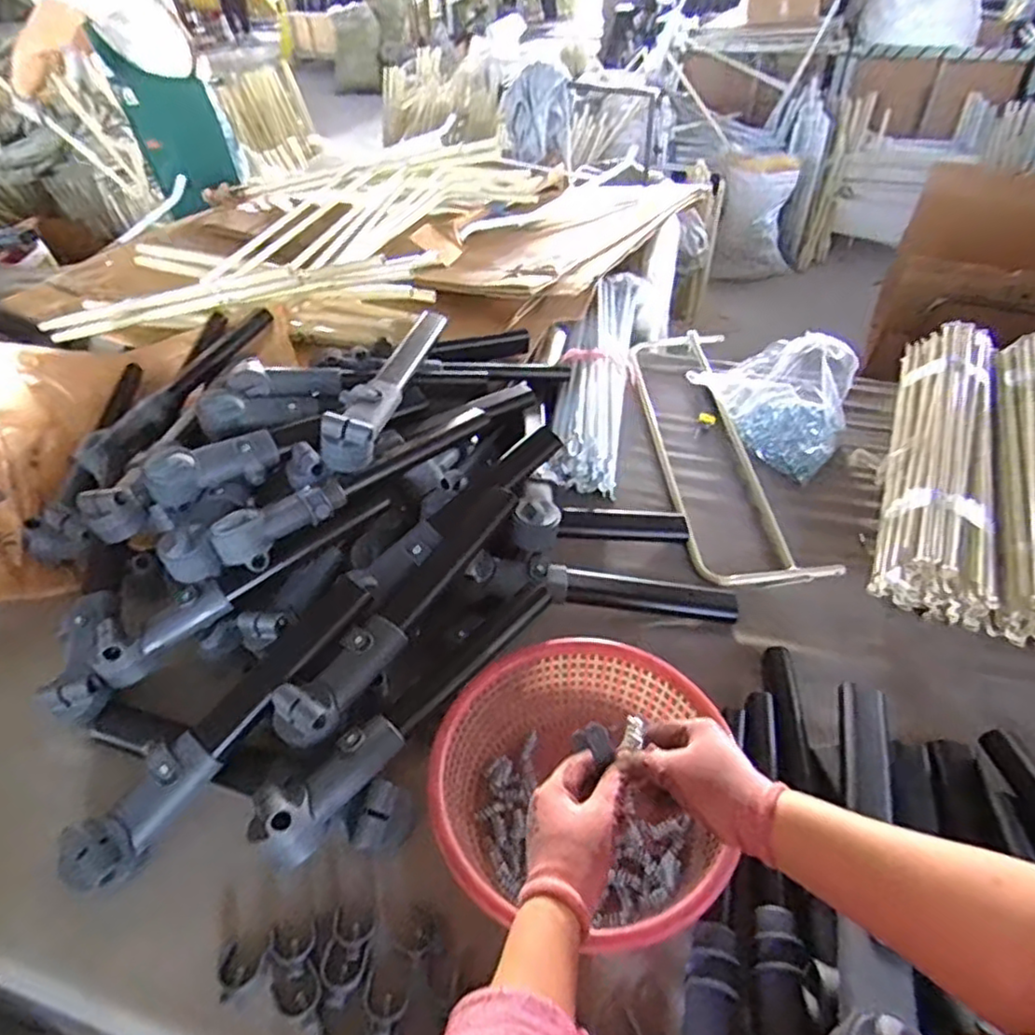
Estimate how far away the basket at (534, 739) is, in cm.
69.6
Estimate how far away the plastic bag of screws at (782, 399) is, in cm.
115.4
